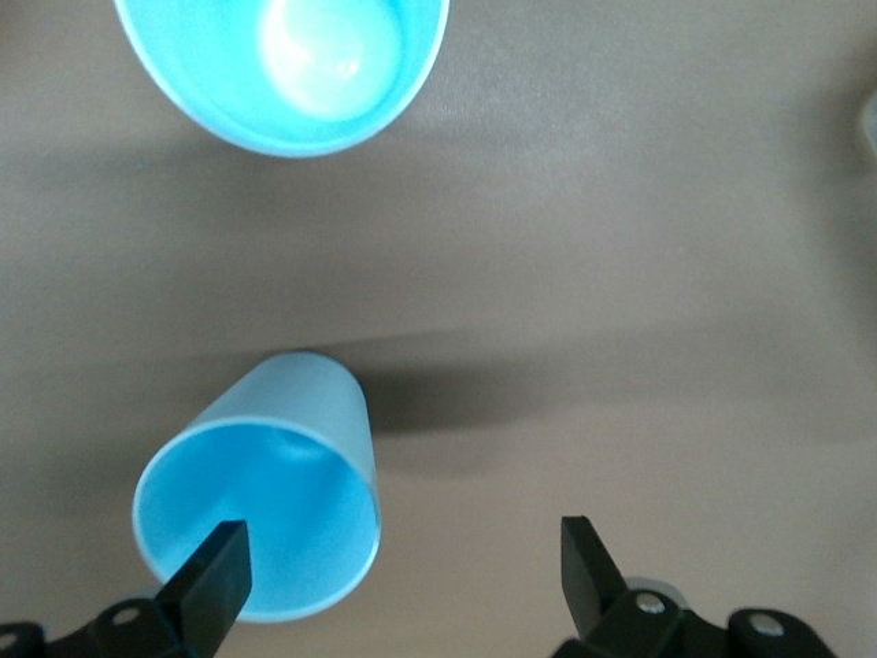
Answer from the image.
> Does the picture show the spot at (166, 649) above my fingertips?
No.
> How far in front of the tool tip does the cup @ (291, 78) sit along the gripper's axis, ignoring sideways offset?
About 2.1 inches, forward only.
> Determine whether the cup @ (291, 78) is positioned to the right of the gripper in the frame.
No.
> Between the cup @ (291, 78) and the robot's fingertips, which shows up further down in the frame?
The robot's fingertips are further down in the frame.
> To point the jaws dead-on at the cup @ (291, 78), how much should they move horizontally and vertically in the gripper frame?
Move the gripper 1.8 inches left and 5.9 inches up.
